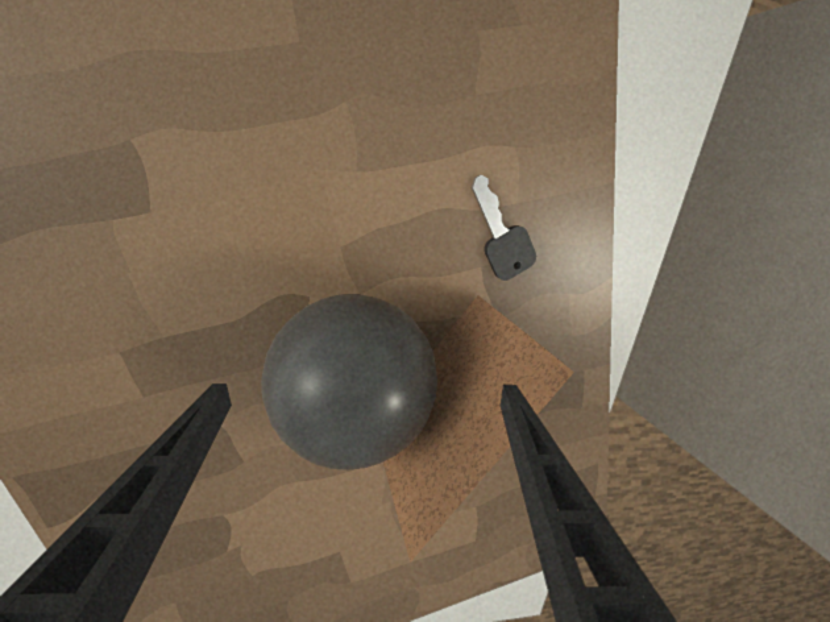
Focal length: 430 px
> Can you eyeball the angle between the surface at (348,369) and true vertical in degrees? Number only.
54
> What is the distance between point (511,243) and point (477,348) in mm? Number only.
53
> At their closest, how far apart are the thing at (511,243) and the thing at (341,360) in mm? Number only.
50
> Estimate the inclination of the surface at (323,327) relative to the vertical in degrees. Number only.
25
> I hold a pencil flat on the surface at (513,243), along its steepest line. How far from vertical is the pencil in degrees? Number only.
90
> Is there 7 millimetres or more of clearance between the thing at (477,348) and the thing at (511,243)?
yes
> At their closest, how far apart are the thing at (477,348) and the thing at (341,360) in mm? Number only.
5
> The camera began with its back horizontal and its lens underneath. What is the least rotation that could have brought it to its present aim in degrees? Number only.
25
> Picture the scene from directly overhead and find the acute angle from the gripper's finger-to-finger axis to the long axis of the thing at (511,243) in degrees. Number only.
61
